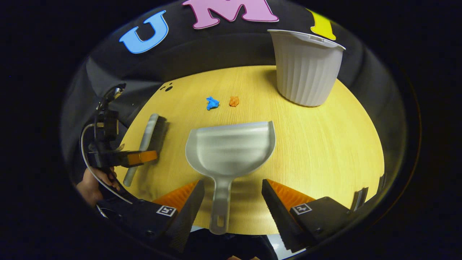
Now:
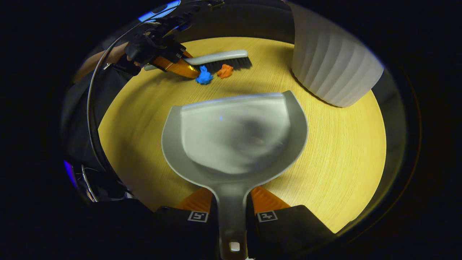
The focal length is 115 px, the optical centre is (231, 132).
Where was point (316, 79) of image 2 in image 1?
[298, 92]
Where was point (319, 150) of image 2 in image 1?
[317, 135]
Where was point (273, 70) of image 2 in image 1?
[266, 94]
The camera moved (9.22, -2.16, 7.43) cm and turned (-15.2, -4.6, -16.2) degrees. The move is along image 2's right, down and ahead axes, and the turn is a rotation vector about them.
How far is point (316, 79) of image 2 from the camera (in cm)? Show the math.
Same point in image 1: (298, 92)
Lens distortion: too large to triangulate
Depth ≈ 13.9 cm
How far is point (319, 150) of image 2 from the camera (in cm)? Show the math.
Same point in image 1: (317, 135)
Lens distortion: too large to triangulate
Depth ≈ 13.9 cm
